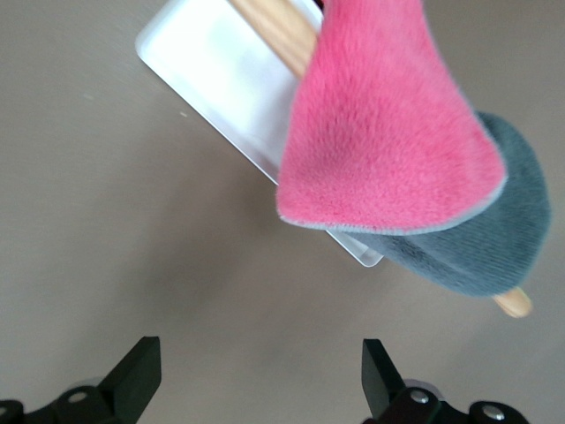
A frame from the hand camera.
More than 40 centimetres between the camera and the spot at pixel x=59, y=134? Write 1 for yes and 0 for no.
0
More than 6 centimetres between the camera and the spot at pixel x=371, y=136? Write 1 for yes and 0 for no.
1
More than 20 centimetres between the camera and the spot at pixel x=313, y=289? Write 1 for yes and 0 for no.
1
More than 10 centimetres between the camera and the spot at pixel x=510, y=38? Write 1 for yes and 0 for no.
1
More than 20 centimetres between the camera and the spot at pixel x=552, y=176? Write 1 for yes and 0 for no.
1
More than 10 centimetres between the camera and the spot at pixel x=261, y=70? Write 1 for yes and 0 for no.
1
